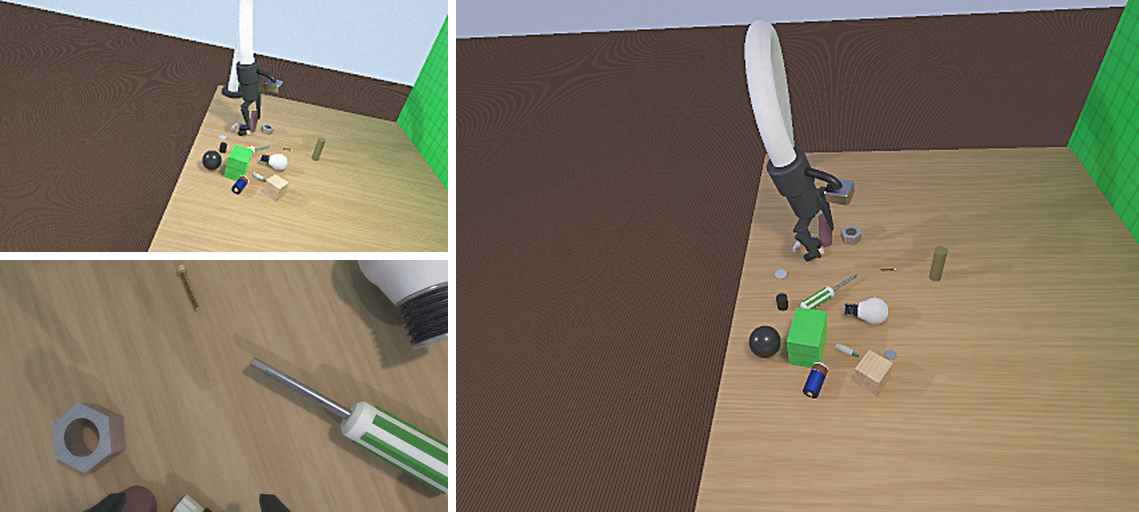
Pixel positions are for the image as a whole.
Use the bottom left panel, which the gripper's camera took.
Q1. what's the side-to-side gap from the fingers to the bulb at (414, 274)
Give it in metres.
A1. The lateral offset of the bulb at (414, 274) from the gripper fingertips is 0.108 m to the right.

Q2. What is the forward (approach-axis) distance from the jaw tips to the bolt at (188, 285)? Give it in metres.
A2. In the pointing direction, the distance still to close between the jaws and the bolt at (188, 285) is 0.079 m.

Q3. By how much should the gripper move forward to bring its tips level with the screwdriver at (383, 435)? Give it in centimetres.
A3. Along where the gripper points, the separation between its tips and the screwdriver at (383, 435) is 1.8 cm.

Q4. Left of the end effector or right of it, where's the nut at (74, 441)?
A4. The side of the gripper that the nut at (74, 441) is on is the left.

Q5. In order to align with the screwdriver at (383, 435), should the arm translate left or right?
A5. In this image, the screwdriver at (383, 435) sits on the gripper's right.

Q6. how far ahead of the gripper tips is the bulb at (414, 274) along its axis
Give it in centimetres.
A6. Ignoring sideways offset, the bulb at (414, 274) is ahead of the fingertips along the gripper's pointing direction by 2.3 cm.

